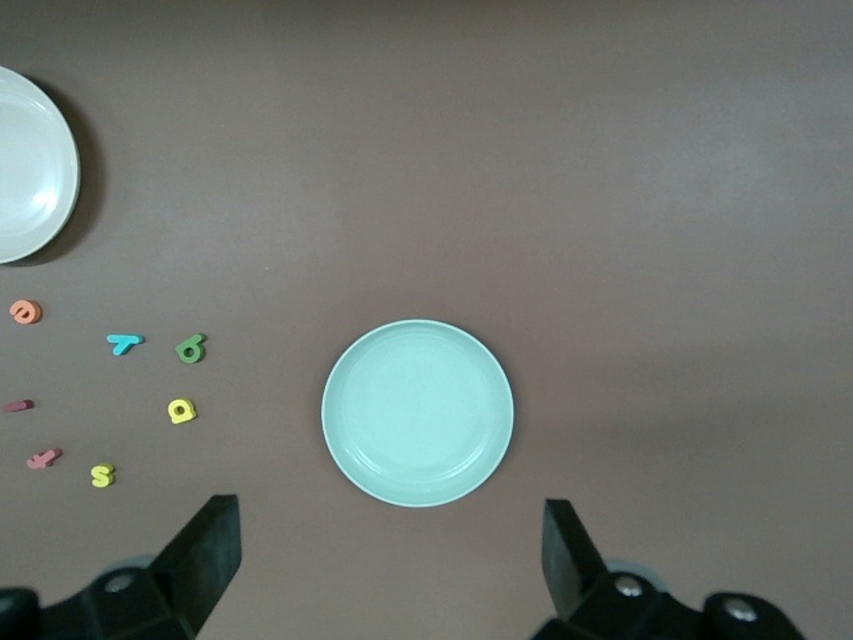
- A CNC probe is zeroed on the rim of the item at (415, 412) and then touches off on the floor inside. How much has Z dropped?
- About 1.7 cm
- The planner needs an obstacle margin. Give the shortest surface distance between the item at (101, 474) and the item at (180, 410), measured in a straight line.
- About 8.9 cm
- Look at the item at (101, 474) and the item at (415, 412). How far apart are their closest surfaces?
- About 24.7 cm
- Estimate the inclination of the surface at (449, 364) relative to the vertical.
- About 86°
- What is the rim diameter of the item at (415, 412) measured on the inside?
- About 18.6 cm
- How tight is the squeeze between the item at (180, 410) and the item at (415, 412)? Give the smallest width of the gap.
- About 14.2 cm
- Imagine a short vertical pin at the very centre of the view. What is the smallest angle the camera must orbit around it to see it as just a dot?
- About 6°
